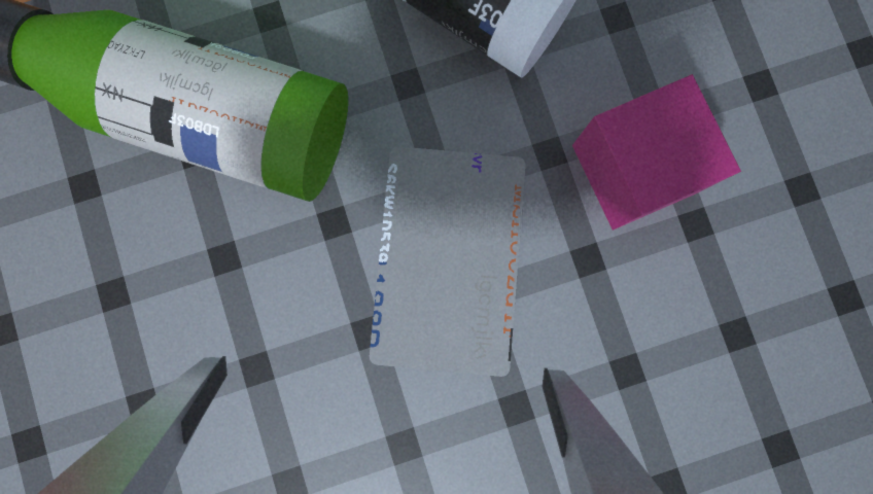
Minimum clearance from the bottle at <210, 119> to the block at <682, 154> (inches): 3.5 inches
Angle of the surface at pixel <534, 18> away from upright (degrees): 60°
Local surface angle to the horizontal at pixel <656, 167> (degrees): 0°
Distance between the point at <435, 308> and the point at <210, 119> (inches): 4.2 inches
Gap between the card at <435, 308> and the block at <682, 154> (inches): 0.8 inches
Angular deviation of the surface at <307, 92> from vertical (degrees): 61°
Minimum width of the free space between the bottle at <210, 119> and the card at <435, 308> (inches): 0.8 inches
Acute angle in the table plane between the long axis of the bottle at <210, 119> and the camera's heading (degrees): 70°
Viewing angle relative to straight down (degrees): 7°
